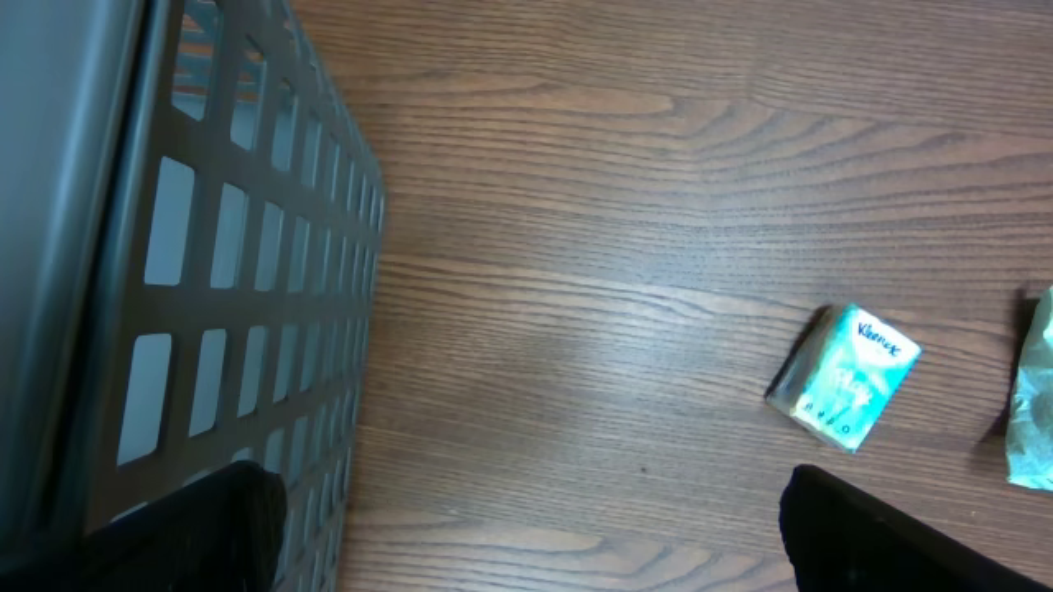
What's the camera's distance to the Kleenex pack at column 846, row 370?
30.6 centimetres

